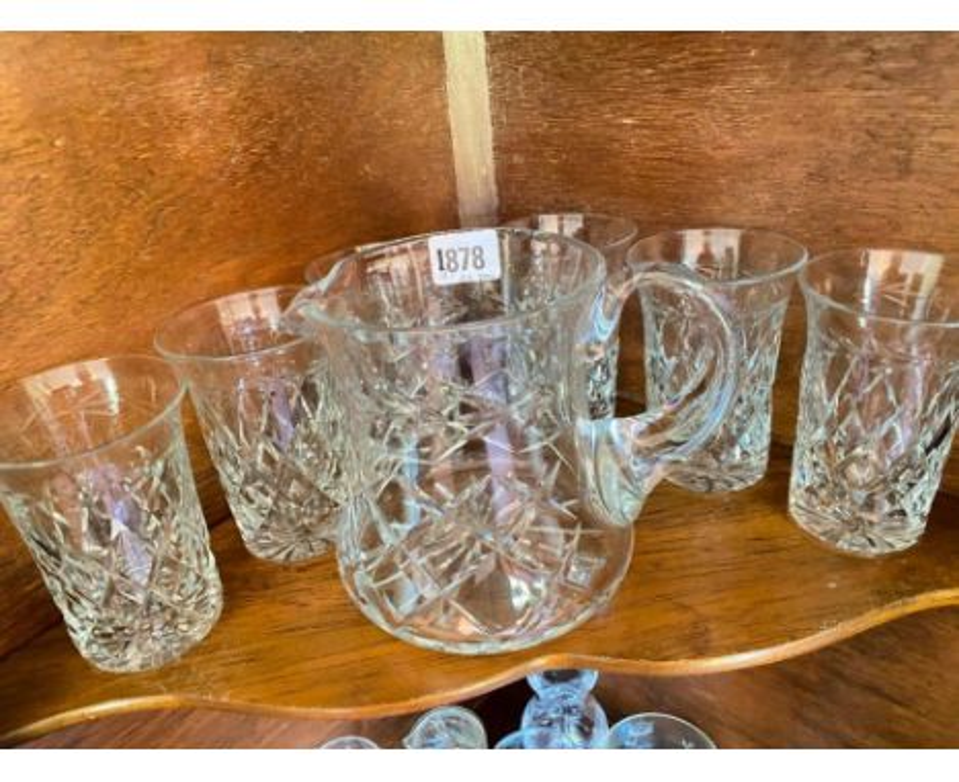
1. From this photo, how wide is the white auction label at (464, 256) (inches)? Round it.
1 inch
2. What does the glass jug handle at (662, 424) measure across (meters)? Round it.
0.06 meters
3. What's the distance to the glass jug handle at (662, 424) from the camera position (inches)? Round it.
21 inches
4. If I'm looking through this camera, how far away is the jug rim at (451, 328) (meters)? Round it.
0.48 meters
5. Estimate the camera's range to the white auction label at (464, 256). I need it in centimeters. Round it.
55 centimeters
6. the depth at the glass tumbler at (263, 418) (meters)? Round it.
0.58 meters
